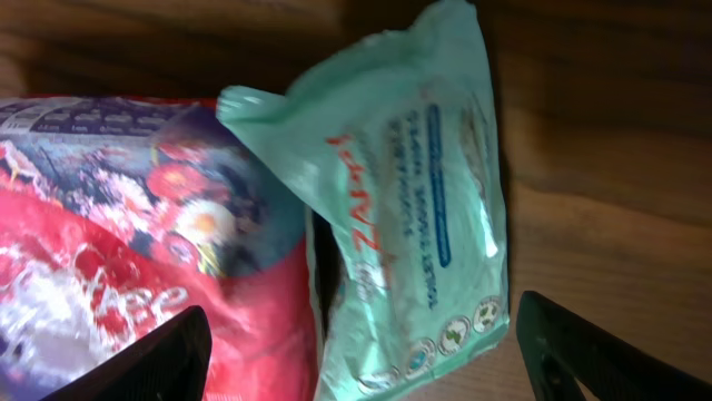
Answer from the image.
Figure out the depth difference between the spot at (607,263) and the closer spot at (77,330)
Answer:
about 0.024 m
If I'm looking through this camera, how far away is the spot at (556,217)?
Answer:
about 0.133 m
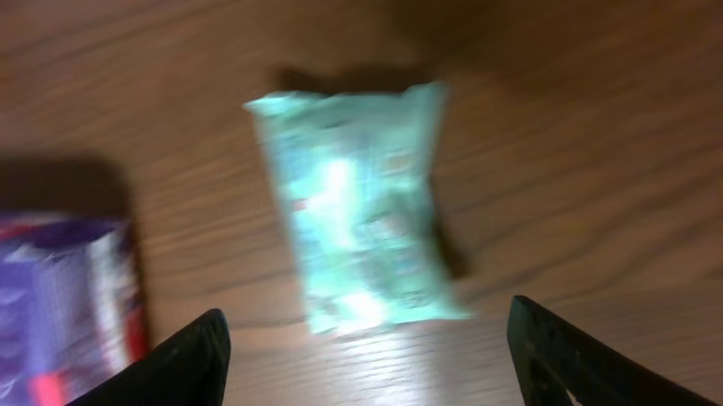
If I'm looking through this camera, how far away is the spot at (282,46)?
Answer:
about 0.182 m
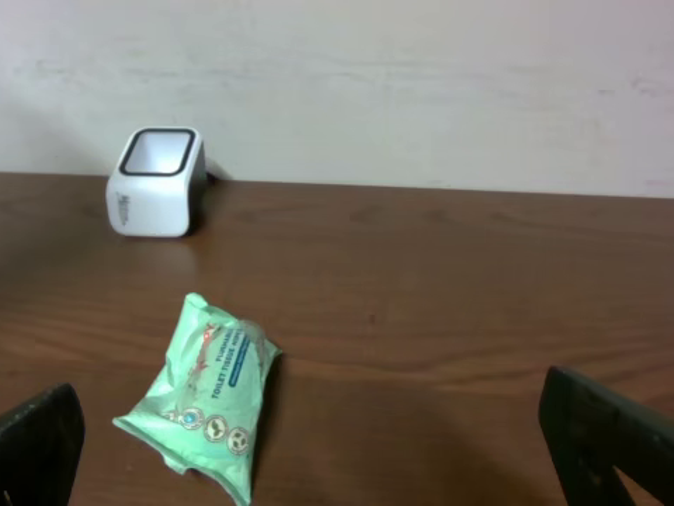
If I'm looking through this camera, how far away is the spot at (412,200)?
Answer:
about 0.561 m
